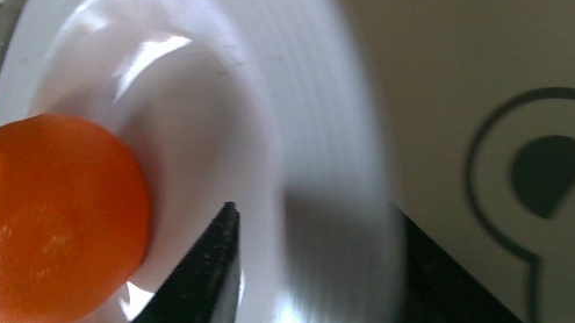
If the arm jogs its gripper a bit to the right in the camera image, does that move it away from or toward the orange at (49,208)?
away from
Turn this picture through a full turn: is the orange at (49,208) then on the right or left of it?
left
